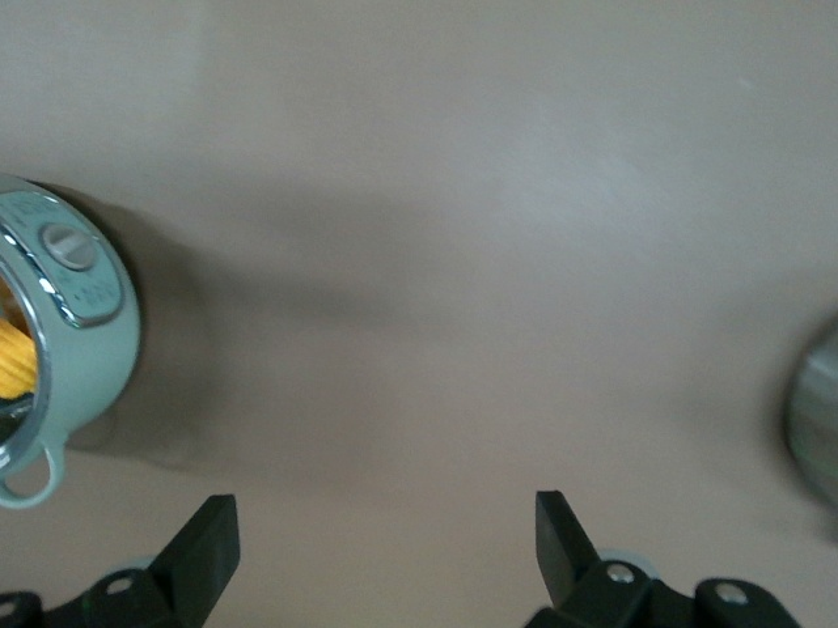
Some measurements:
How much farther forward along the tool axis is the pale loop handle than the fingertips in mm? No need to be exact. Reply in plain English.
Answer: The along-axis distance from the fingertips to the pale loop handle works out to 211 mm.
I'm aiming for the pale loop handle: left or right from here? Reply in plain English.
Answer: To center on the pale loop handle, the arm must translate left.
